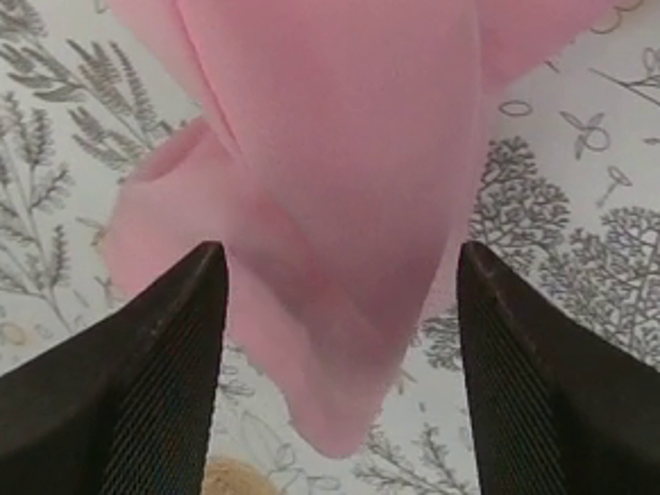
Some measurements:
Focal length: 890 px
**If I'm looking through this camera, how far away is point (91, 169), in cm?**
26.3

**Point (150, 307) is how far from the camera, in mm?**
113

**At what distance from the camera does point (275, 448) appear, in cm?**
30.3

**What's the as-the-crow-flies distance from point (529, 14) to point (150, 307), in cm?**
10.4

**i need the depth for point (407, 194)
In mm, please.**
170

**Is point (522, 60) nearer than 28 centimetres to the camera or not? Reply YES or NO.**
YES

